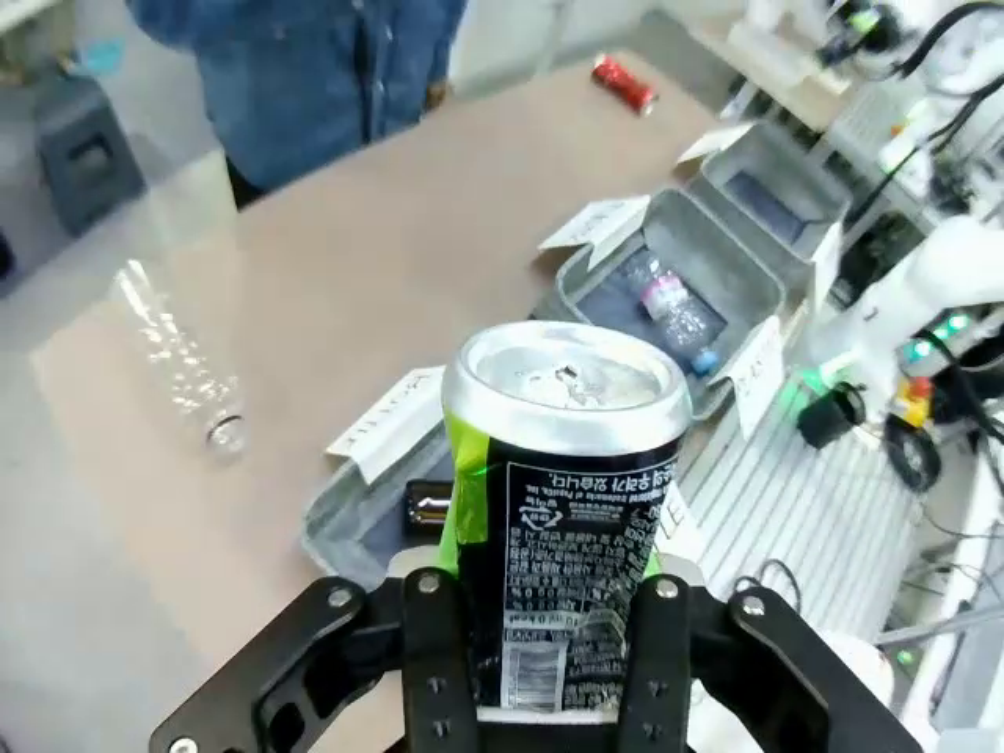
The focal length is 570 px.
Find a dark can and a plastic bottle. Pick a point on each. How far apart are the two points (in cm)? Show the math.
Dark can: at (570, 414), depth ≈ 9.0 cm
Plastic bottle: at (675, 309), depth ≈ 73.5 cm
Gap in the image plane ≈ 24.4 cm
Depth gap = 73.5 - 9.0 = 64.5 cm
Straight-line distance = √(gap in the image plane² + depth gap²) = √(24.4² + 64.5²) = 69.0 cm
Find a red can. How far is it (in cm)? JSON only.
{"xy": [636, 93], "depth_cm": 91.8}
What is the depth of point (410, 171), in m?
0.744
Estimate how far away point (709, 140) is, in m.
0.861
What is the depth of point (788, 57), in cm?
169.2
